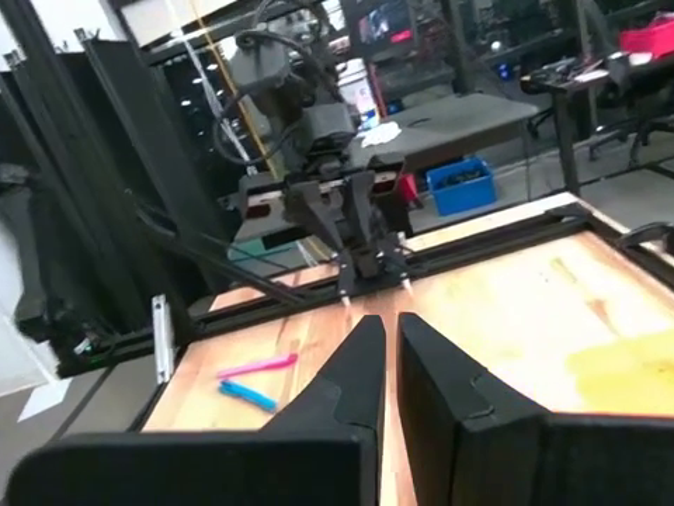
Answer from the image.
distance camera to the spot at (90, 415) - 244.9 cm
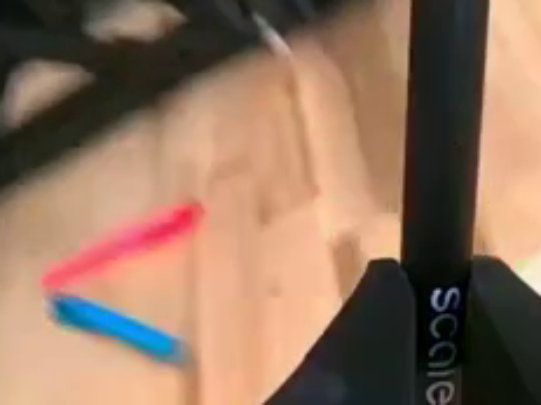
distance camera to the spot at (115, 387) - 45.8 cm
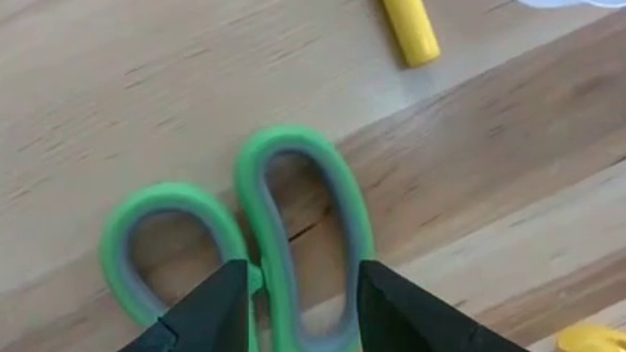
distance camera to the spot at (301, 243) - 14.7 cm
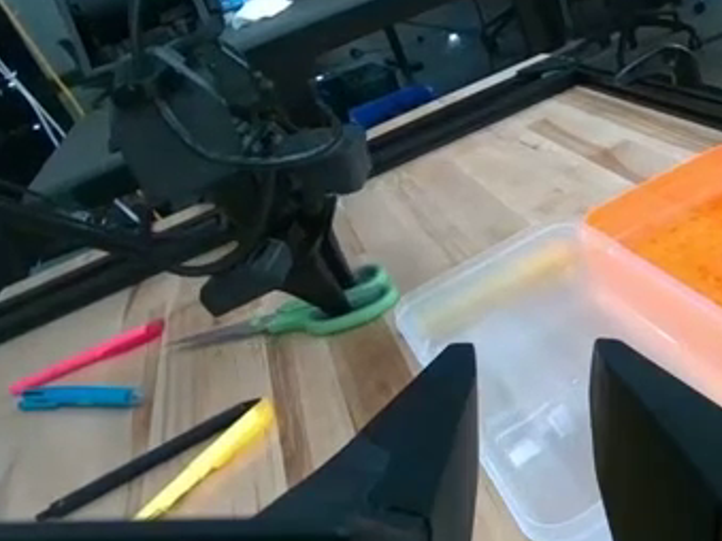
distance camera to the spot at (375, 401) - 41.9 cm
